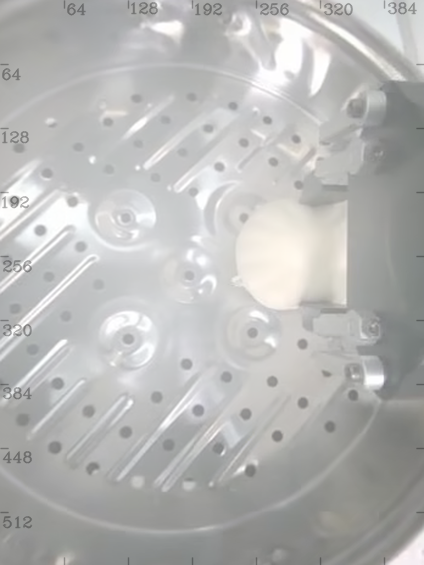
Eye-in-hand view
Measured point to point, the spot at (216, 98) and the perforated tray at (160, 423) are 20.6 cm apart.
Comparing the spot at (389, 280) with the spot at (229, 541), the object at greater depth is the spot at (229, 541).
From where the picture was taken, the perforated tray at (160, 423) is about 22.4 cm away.
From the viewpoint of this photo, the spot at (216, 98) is 26.0 cm away.
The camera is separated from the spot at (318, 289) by 21.4 cm.
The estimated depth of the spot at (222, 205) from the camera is 25.0 cm.
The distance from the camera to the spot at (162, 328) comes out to 23.2 cm.
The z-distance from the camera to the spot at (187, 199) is 24.7 cm.
